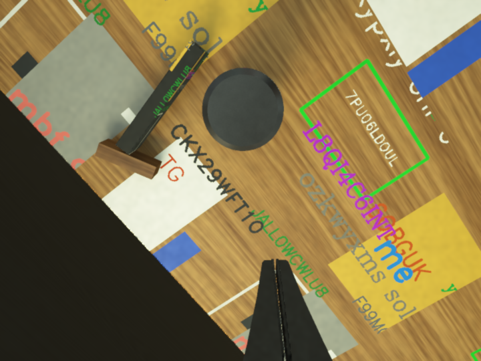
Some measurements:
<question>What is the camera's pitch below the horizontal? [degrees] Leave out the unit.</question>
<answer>73</answer>
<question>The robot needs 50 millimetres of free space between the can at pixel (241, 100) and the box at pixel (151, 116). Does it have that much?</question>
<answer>Nope</answer>
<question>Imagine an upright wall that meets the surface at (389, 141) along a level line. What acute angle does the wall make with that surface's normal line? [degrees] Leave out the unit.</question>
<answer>0</answer>
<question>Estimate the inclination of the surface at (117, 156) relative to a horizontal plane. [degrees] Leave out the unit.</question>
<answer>0</answer>
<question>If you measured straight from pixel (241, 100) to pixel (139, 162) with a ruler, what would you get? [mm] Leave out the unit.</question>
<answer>166</answer>
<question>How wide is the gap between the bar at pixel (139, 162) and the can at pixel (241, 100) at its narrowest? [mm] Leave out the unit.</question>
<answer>85</answer>
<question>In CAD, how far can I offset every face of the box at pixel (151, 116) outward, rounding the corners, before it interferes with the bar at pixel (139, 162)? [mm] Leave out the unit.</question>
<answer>4</answer>
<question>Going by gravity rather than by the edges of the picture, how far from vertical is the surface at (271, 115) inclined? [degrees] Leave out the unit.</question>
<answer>90</answer>
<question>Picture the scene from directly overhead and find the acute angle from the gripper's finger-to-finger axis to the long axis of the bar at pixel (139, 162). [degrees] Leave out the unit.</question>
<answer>26</answer>
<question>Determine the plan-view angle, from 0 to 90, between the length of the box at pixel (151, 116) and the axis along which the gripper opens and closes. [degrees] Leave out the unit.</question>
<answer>49</answer>
